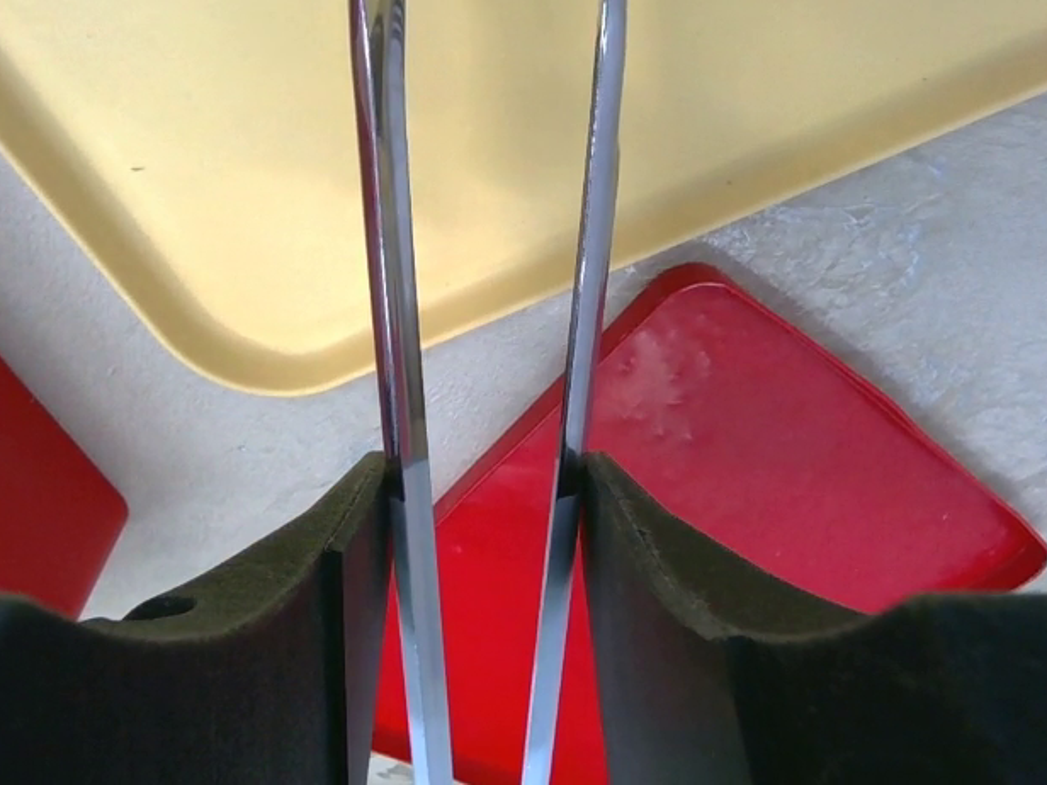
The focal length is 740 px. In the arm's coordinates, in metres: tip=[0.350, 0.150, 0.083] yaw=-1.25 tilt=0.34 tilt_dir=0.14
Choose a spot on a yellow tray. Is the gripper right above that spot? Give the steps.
Yellow tray: at (153, 84)
Where the gripper would land: (475, 334)
Gap right in the picture: about -0.073 m
Gap up in the picture: about 0.062 m
Picture right, in the arm's axes = (cos(yaw), sin(yaw)) = (cos(-1.25), sin(-1.25)) = (0.315, -0.949)
Picture up, in the arm's axes = (-sin(yaw), cos(yaw)) = (0.949, 0.315)
Move = gap right * picture right + gap up * picture up = -0.073 * (0.315, -0.949) + 0.062 * (0.949, 0.315) = (0.036, 0.089) m
New position = tip + move = (0.350, 0.150) + (0.036, 0.089) = (0.386, 0.239) m
Distance to move = sqrt(0.036^2 + 0.089^2) = 0.096 m
Lined up (within 0.02 m)? 0.096 >= 0.02, so no
